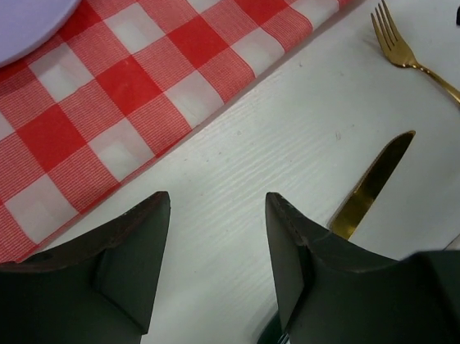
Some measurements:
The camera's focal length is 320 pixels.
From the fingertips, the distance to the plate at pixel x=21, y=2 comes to 18.3 centimeters.
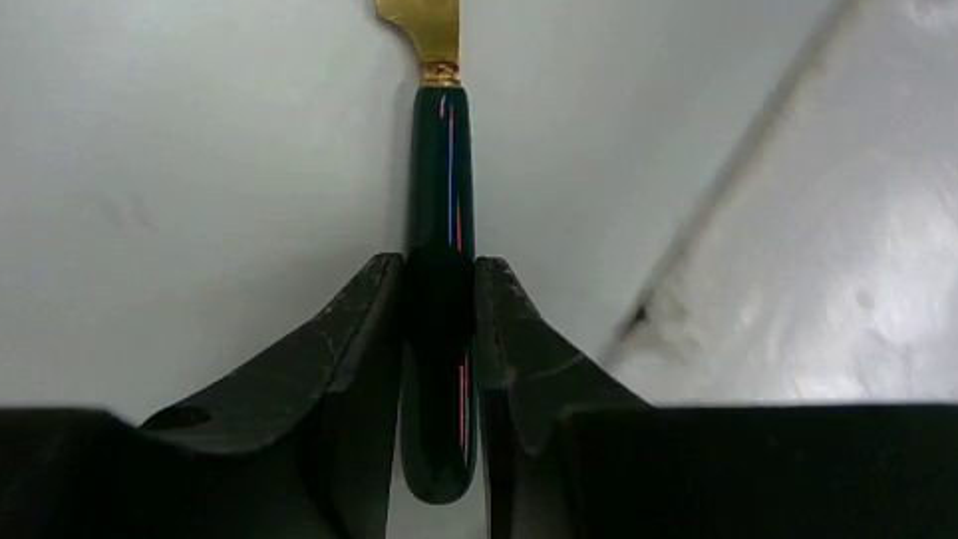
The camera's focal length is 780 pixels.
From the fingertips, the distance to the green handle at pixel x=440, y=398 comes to 2.4 centimeters.
